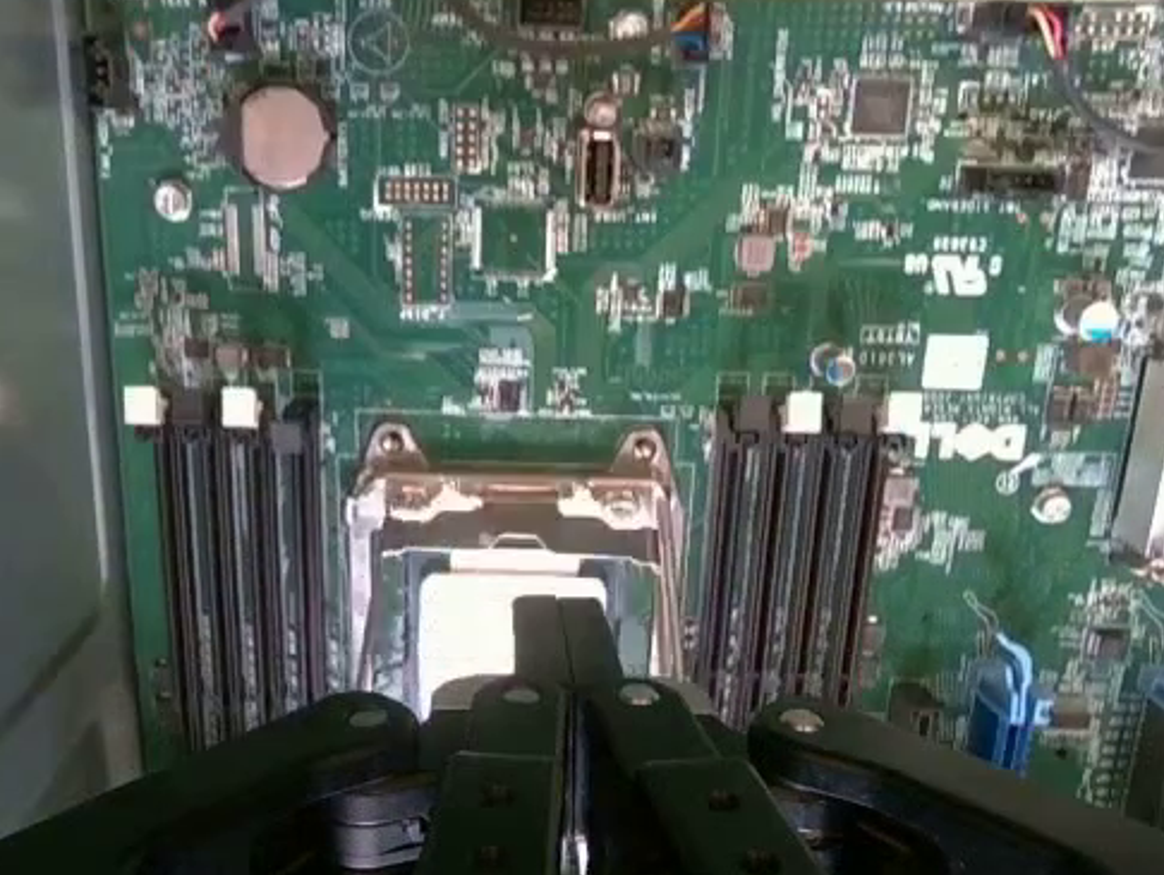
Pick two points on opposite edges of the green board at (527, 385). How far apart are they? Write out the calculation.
Actual size ≈ 22.3 cm
Endpoints: (115, 375), (1133, 402)
Apparent size = √((1133 - 115)² + (402 - 375)²) = 1018 px
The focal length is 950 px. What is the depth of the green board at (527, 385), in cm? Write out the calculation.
Depth = focal length · actual size / apparent size = 950 · 22.3 / 1018 = 20.8 cm
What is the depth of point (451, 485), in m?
0.21
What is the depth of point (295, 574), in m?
0.22
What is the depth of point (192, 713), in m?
0.23
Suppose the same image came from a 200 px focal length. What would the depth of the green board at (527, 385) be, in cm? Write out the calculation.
Depth = focal length · actual size / apparent size = 200 · 22.3 / 1018 = 4.4 cm
